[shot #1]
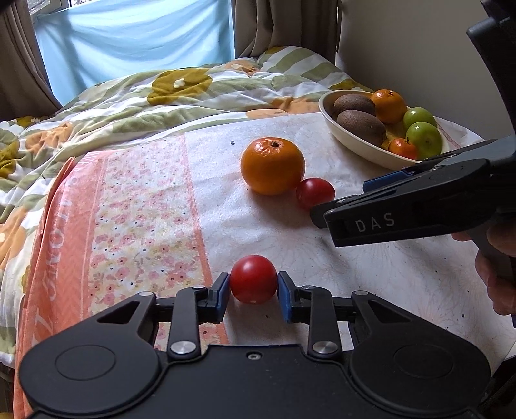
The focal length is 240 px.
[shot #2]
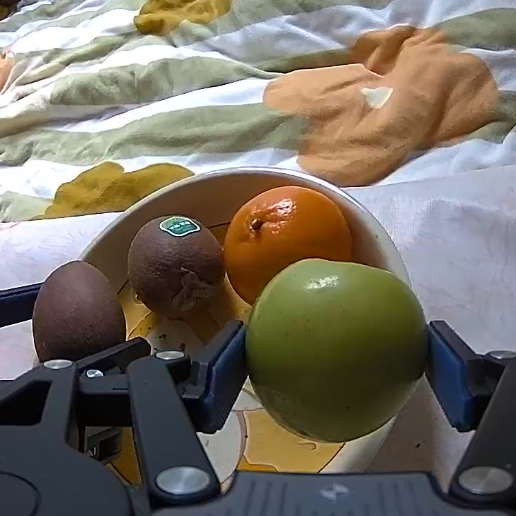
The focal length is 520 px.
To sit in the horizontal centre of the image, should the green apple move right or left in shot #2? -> Left
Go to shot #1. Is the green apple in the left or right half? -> Right
